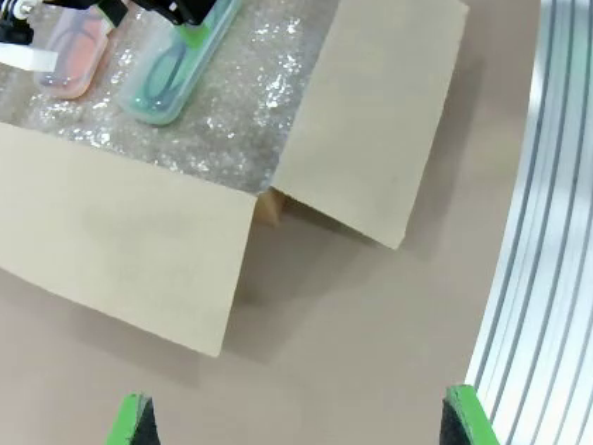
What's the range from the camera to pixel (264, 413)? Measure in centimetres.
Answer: 39.9 centimetres
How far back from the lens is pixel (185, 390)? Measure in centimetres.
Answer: 40.8 centimetres
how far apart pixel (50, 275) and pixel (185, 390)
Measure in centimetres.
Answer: 15.1 centimetres
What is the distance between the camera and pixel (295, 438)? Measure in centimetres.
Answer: 39.3 centimetres
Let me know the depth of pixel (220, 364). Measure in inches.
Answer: 16.2 inches
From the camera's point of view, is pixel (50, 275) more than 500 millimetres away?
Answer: no
